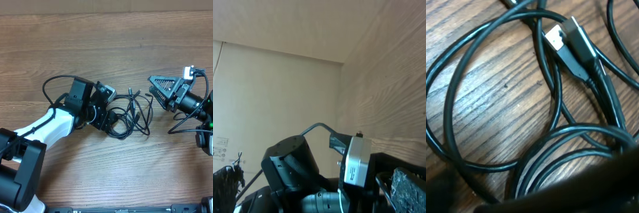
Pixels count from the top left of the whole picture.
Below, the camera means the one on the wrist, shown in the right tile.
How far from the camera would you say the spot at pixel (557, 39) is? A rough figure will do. about 0.13 m
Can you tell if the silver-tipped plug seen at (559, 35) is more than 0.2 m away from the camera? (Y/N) N
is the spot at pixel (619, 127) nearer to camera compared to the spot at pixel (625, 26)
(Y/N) Y
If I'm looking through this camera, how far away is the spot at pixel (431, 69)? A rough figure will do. about 0.11 m
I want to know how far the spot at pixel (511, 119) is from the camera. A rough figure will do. about 0.12 m
